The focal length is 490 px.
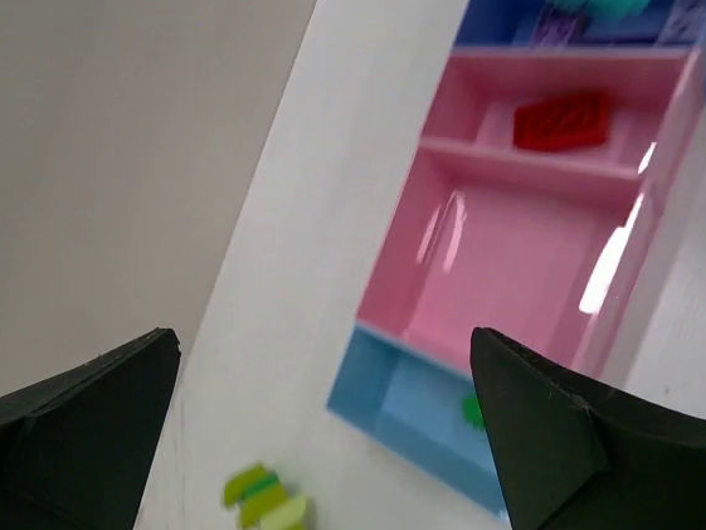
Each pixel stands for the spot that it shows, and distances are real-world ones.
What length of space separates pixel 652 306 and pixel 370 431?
0.21 meters

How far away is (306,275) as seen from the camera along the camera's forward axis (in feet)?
1.73

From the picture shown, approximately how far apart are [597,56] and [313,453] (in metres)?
0.40

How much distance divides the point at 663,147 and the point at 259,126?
0.44 m

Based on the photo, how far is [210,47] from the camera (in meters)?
0.52

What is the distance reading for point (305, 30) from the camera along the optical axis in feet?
2.00

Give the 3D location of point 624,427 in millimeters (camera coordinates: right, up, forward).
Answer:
(41, -24, 74)

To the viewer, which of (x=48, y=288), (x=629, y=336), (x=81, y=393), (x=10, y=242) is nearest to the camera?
(x=81, y=393)

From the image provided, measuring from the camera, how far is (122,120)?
1.556ft

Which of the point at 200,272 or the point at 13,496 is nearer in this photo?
the point at 13,496

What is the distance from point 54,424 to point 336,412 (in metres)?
0.31

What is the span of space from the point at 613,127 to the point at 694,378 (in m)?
0.18

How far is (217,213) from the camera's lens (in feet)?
1.92

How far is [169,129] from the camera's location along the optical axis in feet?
1.68

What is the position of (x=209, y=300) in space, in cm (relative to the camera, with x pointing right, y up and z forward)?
(-18.0, -4.4, 61.1)

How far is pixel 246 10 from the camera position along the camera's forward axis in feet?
1.78

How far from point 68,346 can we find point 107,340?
1.56 inches

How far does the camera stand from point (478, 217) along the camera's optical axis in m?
0.42

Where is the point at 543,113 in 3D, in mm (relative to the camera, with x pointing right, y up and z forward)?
(145, 115, 384)

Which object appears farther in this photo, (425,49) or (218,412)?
(218,412)

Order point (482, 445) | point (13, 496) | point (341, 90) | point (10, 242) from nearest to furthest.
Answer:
point (13, 496) → point (482, 445) → point (10, 242) → point (341, 90)

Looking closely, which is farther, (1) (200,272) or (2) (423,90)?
(1) (200,272)

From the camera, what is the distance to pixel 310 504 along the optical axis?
0.46 meters
